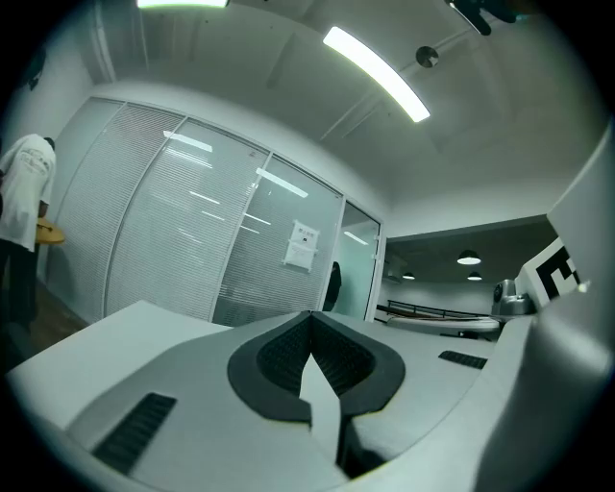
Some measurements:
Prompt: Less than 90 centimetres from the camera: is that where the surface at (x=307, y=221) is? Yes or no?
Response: No

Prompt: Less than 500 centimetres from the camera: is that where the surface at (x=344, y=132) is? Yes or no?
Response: Yes

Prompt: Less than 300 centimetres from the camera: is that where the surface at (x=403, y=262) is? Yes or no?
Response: No

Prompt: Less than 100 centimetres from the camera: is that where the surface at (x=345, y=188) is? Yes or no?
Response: No

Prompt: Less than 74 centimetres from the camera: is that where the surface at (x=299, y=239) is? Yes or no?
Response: No

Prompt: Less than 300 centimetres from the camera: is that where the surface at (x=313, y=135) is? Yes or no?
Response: Yes

